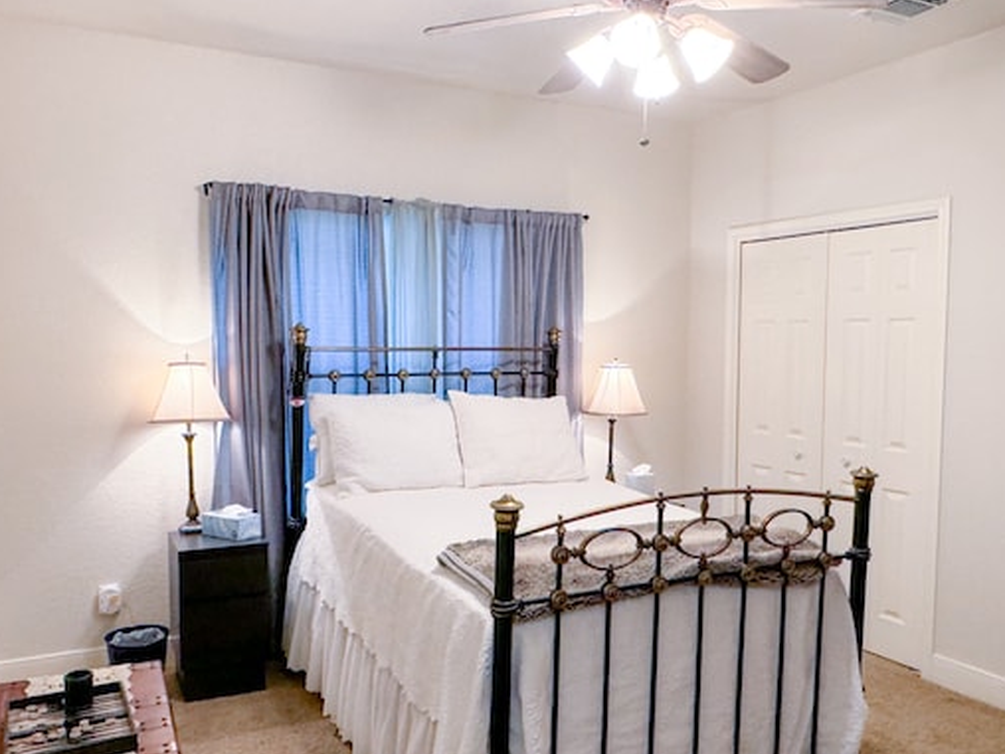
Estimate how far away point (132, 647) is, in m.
3.316
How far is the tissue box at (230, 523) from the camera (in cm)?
343.8
